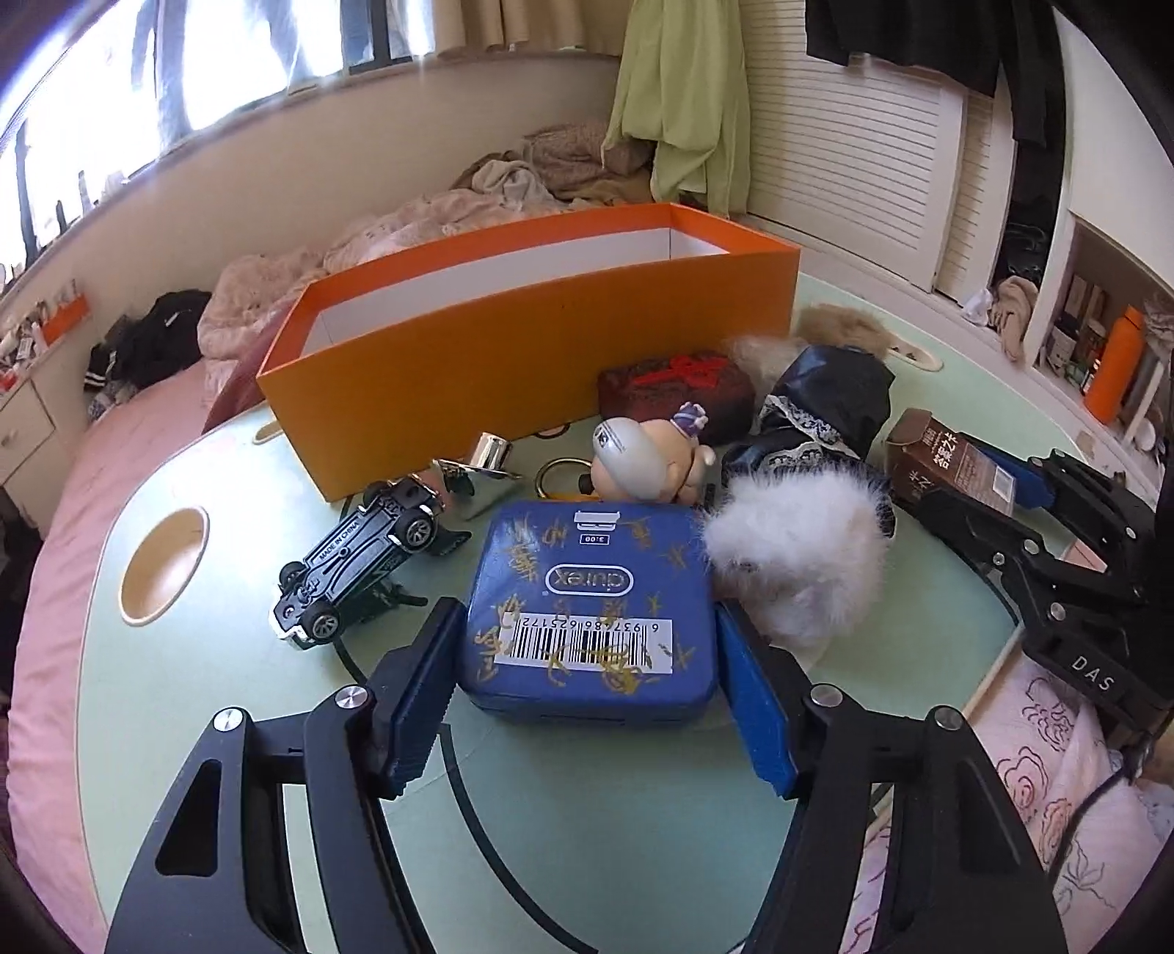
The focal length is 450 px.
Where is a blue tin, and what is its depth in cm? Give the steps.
Pixel: (587, 586)
Edges: (469, 606), (713, 616)
Size in pixels = sqrt((713 - 469)^2 + (616 - 606)^2) = 244 px
Actual size: about 5.9 cm
Depth = focal length * actual size / size in pixels = 450 * 5.9 / 244 = 10.9 cm
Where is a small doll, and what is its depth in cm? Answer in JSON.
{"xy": [645, 456], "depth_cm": 13.4}
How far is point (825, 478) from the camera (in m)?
0.104
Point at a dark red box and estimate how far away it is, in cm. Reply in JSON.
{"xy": [675, 381], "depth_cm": 16.9}
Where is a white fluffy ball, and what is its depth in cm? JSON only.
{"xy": [800, 558], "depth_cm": 9.3}
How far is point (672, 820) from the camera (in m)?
0.089
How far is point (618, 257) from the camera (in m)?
0.273
